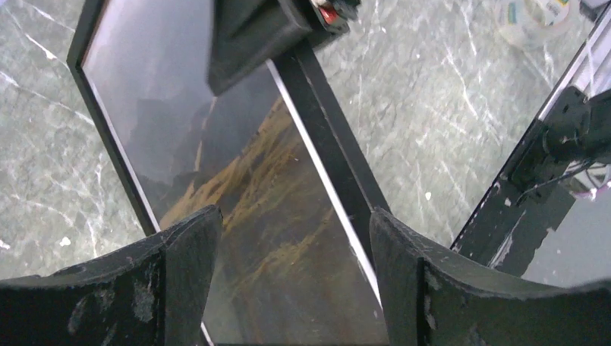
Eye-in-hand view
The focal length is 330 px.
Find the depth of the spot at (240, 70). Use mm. 192 mm
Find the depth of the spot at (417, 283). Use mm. 85 mm
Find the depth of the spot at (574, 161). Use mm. 476 mm
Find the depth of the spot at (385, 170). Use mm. 487 mm
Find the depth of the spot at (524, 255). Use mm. 497 mm
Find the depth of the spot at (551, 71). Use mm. 539 mm
